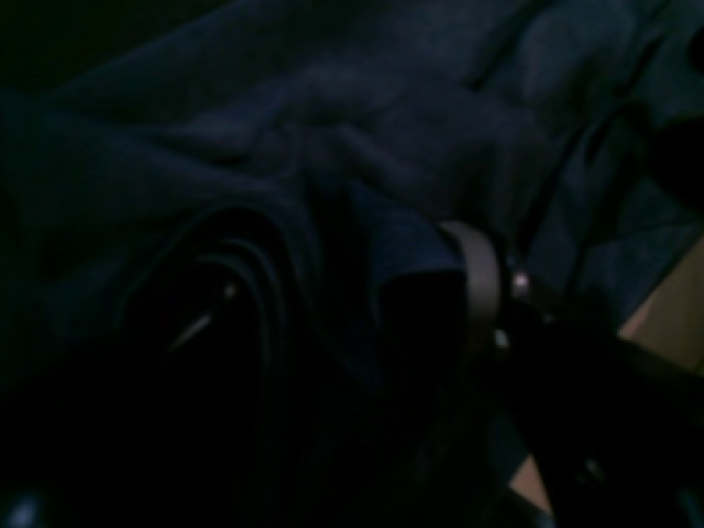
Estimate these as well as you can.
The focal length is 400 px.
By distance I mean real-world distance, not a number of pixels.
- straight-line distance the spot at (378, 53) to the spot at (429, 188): 53 mm.
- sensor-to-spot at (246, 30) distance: 128 mm.
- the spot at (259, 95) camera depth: 132 mm.
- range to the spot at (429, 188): 145 mm.
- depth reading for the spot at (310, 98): 135 mm.
